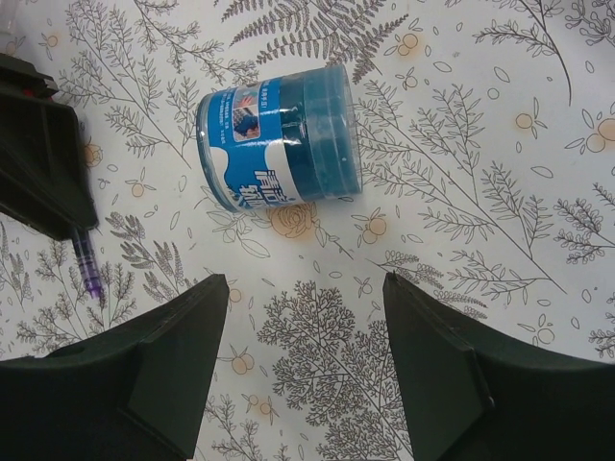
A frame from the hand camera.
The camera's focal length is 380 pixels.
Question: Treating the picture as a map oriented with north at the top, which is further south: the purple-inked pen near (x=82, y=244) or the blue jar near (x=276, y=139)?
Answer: The purple-inked pen.

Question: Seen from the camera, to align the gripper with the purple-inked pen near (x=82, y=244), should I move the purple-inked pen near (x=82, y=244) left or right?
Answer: Right.

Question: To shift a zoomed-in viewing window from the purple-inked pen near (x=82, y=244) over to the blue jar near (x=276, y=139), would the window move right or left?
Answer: Right.

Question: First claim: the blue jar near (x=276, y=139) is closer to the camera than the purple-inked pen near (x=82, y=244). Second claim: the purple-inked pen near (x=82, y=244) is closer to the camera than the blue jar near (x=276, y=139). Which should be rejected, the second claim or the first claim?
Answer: The second claim.

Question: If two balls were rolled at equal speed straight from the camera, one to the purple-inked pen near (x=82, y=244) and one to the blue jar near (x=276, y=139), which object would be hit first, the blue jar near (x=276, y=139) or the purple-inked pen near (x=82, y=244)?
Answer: The blue jar.

